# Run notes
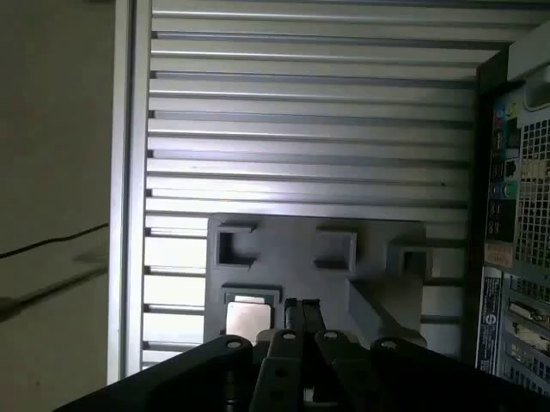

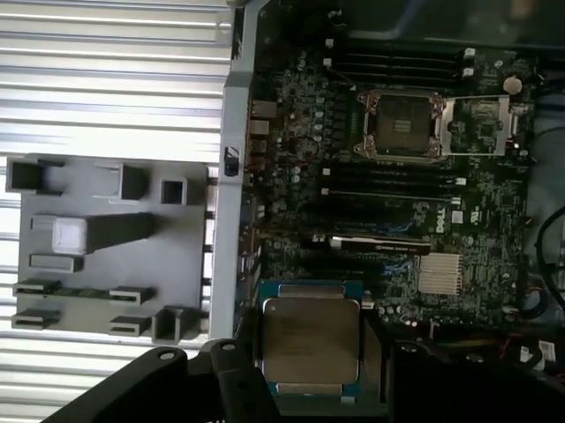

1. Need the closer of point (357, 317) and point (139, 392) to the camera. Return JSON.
{"value": "point (139, 392)"}
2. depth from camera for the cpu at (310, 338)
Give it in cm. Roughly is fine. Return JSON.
{"value_cm": 15}
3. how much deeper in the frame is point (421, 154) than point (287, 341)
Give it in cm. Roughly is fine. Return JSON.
{"value_cm": 22}
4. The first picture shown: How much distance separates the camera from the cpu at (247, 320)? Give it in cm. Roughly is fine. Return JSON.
{"value_cm": 33}
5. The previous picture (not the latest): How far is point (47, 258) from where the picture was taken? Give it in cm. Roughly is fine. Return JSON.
{"value_cm": 119}
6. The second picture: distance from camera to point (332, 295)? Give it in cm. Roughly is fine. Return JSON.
{"value_cm": 15}
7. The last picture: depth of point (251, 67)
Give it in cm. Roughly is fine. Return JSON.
{"value_cm": 25}
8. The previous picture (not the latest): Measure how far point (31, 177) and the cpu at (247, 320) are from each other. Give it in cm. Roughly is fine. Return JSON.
{"value_cm": 122}
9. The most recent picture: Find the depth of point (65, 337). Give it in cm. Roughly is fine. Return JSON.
{"value_cm": 42}
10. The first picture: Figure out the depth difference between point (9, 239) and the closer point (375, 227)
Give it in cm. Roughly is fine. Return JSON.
{"value_cm": 85}
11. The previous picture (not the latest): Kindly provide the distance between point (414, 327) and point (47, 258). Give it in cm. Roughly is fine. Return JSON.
{"value_cm": 127}
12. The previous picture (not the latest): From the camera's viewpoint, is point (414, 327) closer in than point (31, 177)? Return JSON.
{"value": true}
